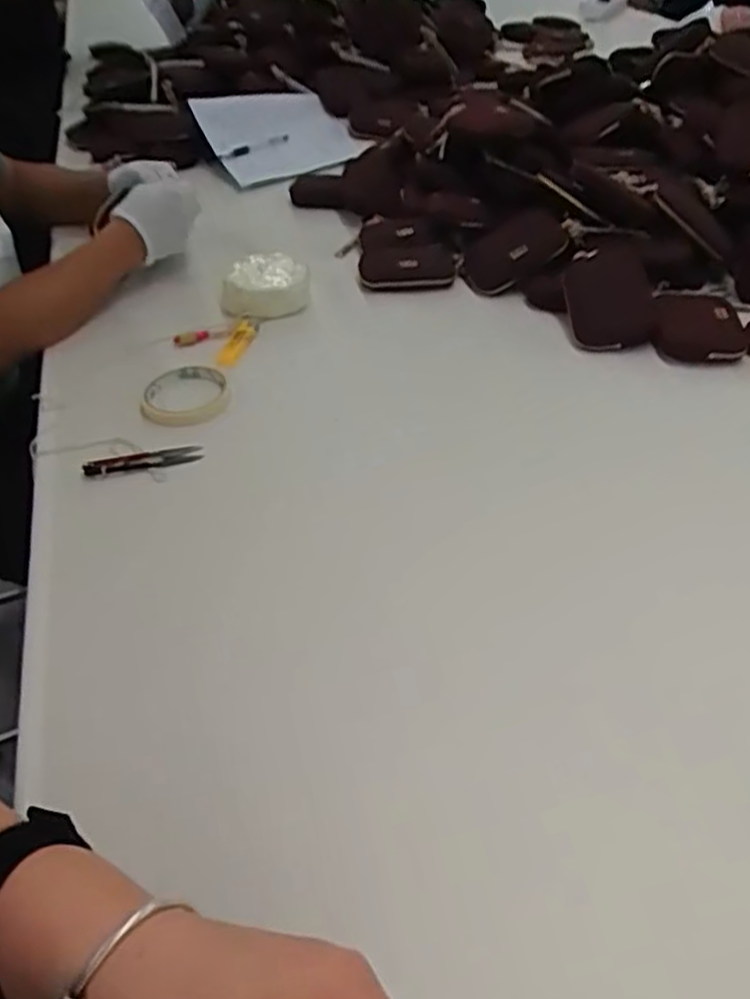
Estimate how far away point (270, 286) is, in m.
0.864
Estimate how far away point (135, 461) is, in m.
0.676
